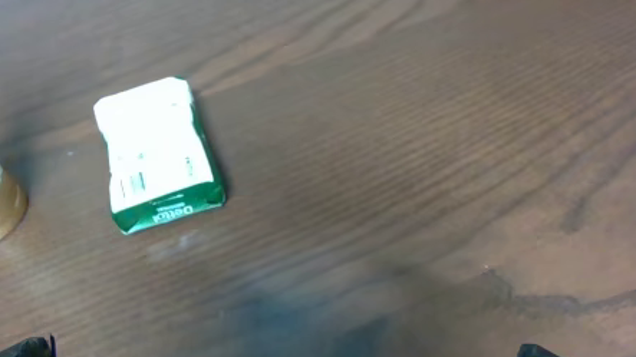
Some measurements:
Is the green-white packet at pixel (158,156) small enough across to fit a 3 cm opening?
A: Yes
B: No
B

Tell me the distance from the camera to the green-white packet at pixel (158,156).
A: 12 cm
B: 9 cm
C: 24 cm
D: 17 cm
C

